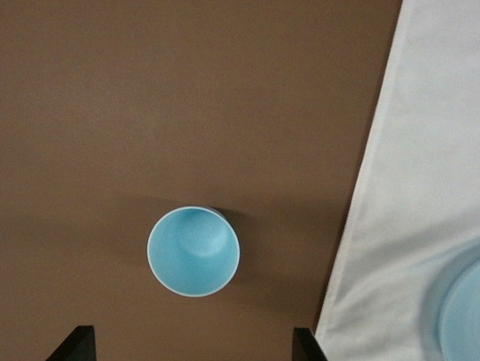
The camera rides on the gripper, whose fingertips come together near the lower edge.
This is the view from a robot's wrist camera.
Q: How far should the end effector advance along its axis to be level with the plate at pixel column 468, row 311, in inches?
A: The plate at pixel column 468, row 311 is 7.3 inches ahead.
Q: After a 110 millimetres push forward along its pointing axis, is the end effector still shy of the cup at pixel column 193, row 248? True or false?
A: True.
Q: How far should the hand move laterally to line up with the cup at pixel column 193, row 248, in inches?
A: Close to 0.5 inches left.
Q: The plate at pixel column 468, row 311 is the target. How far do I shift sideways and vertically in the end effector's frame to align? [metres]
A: You'd move 0.272 metres right and 0.051 metres down.
